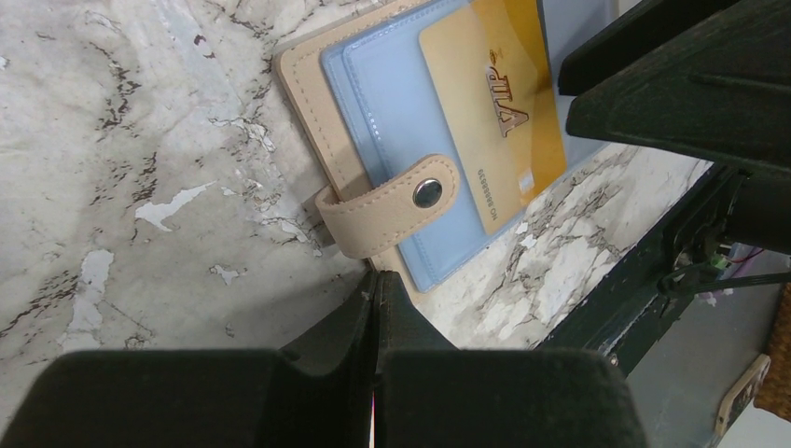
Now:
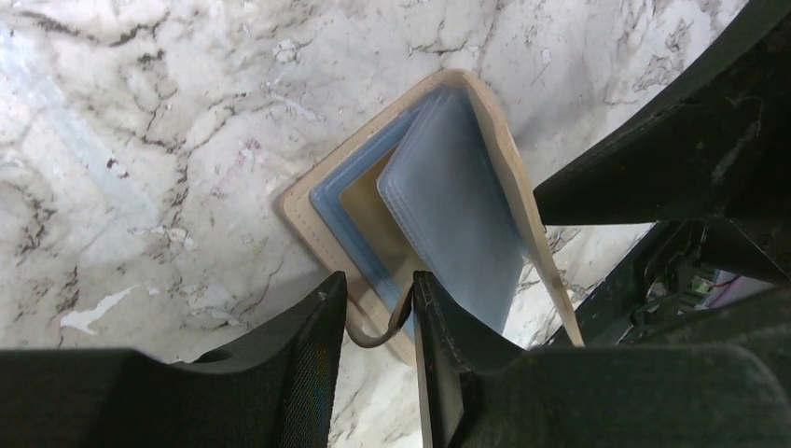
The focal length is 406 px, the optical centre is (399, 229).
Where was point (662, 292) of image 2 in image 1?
[688, 262]
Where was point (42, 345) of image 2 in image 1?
[116, 237]
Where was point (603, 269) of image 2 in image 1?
[638, 232]
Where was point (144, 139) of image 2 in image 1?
[232, 17]
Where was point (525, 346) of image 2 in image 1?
[561, 304]
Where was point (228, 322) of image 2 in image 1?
[296, 237]
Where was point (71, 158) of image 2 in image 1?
[159, 26]
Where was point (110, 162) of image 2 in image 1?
[197, 38]
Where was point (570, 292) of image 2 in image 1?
[606, 252]
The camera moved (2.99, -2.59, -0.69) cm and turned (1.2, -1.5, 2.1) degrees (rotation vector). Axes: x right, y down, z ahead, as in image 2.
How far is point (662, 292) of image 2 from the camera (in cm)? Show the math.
In image 1: (688, 262)
Lens distortion: small
Without the rotation = (688, 262) rotated by (-1.2, 1.5, -2.1) degrees = (706, 260)
Disparity in x = 706 - 662 = 44 px
Pixels from centre = 706 - 399 = 307 px
Depth = (focal length * move right - pixels from centre * move ahead) / disparity = (406 * 2.99 - 307 * (-0.69)) / 44 = (1213.94 - (-211.83)) / 44 = 1425.77 / 44 = 32.4 cm
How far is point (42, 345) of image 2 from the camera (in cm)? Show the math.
In image 1: (116, 237)
Lens distortion: small
Without the rotation = (116, 237) rotated by (-1.2, 1.5, -2.1) degrees = (132, 255)
Disparity in x = 132 - 42 = 90 px
Pixels from centre = 132 - 399 = -267 px
Depth = (focal length * move right - pixels from centre * move ahead) / disparity = (406 * 2.99 - (-267) * (-0.69)) / 90 = (1213.94 - 184.23) / 90 = 1029.71 / 90 = 11.4 cm
